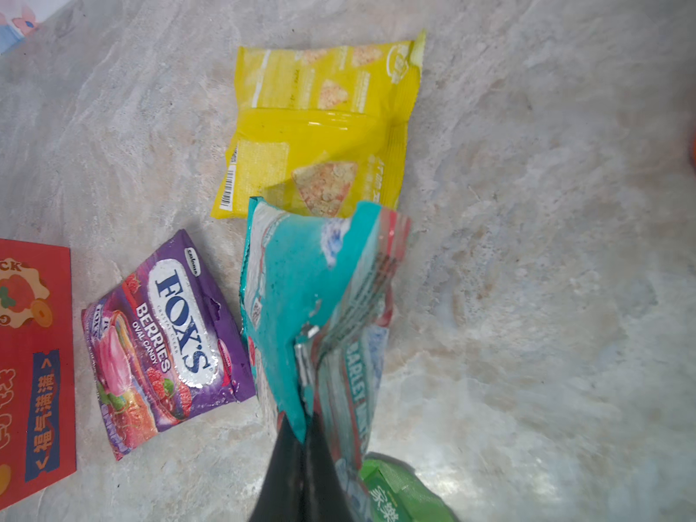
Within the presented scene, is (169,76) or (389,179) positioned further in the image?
(169,76)

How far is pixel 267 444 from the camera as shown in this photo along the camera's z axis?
0.21 m

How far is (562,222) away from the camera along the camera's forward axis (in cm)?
19.5

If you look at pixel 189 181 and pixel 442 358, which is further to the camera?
pixel 189 181

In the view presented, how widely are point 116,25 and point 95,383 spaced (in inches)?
13.88

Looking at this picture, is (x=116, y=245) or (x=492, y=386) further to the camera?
(x=116, y=245)

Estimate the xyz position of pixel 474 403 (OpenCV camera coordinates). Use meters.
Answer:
(0.075, 0.082, 0.193)

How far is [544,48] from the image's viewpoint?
20.6 cm

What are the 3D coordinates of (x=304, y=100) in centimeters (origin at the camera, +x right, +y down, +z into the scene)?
(-3.1, -10.2, 19.6)

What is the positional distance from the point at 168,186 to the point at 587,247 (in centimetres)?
31.5

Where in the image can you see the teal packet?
[304,289]

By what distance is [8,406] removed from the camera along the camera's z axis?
0.642ft

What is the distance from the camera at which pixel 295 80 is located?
0.20 metres

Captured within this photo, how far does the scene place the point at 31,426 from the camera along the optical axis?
0.21 meters

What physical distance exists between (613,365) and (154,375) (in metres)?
0.30

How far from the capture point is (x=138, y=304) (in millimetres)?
209

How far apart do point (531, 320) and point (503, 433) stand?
0.212 feet

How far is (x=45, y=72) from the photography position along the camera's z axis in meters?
0.30
